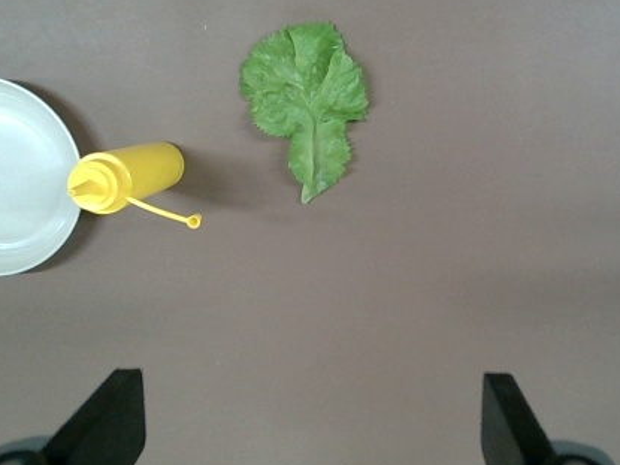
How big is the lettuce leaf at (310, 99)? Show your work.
True span: about 14.5 cm
Edges: (270, 34), (349, 163)
Span in pixels = sqrt((349 - 270)^2 + (163 - 34)^2) = 151 px
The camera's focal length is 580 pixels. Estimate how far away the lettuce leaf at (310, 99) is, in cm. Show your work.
Depth = focal length * true span / span in pixels = 580 * 14.5 / 151 = 55.7 cm
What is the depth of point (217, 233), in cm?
59.0
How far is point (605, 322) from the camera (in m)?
0.597
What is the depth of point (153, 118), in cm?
57.4
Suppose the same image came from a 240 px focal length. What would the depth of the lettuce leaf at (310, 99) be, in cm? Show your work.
Depth = focal length * true span / span in pixels = 240 * 14.5 / 151 = 23.0 cm
